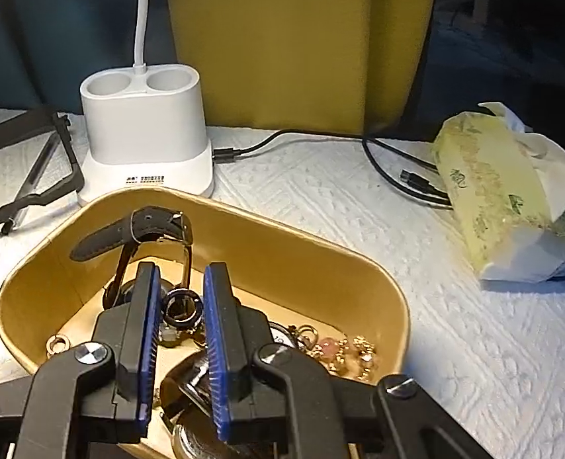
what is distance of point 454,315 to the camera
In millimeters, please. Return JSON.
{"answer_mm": 225}
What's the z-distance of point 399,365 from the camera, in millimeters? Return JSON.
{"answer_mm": 143}
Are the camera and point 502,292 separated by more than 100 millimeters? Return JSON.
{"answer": true}
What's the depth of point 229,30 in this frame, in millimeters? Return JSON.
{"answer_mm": 288}
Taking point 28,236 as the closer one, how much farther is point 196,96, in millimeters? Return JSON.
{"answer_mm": 37}
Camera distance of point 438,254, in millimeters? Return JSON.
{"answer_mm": 260}
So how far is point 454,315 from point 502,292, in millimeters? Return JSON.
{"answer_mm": 44}
